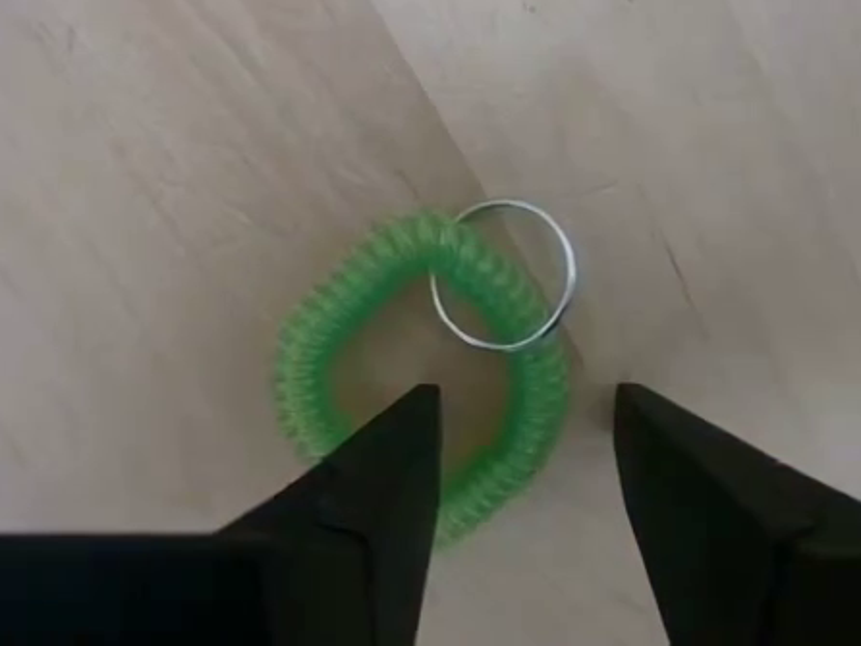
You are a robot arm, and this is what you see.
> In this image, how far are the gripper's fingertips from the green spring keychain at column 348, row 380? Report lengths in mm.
approximately 30 mm
